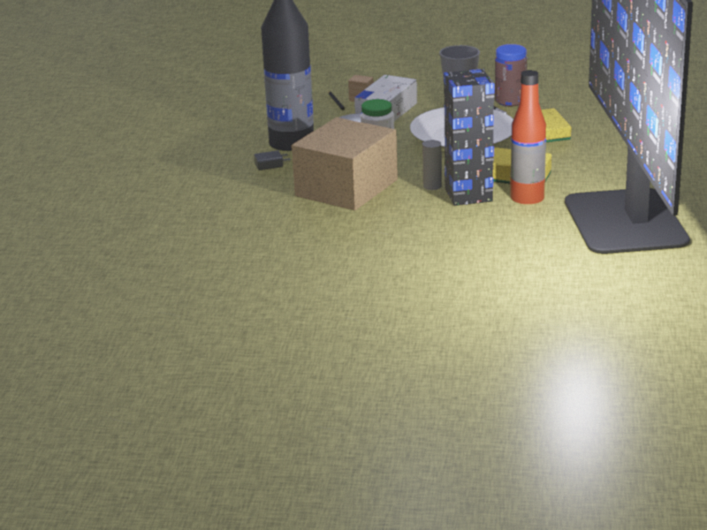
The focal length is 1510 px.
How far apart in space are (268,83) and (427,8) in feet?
2.870

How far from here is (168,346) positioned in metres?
2.239

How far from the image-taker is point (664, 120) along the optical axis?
2.248 meters

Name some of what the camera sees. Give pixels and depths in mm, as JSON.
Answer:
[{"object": "cylinder", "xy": [432, 164], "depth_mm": 2662}, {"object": "bottle", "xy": [528, 144], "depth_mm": 2566}]

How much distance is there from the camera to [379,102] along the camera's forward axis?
280.1 centimetres

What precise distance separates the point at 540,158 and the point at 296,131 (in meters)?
0.505

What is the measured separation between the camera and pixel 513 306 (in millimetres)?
2308

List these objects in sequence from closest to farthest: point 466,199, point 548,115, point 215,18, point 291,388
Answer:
point 291,388
point 466,199
point 548,115
point 215,18

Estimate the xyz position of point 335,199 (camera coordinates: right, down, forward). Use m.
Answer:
(-0.032, -0.115, 2.635)

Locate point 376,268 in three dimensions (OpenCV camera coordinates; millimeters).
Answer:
(38, 6, 2430)

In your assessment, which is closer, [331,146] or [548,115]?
[331,146]

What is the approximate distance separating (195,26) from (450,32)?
597mm

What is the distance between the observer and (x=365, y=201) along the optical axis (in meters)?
2.646

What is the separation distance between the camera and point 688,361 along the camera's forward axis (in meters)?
2.148

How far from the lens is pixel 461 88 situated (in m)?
2.524

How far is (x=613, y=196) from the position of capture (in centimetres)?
261.1

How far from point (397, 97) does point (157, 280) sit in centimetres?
75.7

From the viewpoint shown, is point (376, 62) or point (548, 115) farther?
point (376, 62)
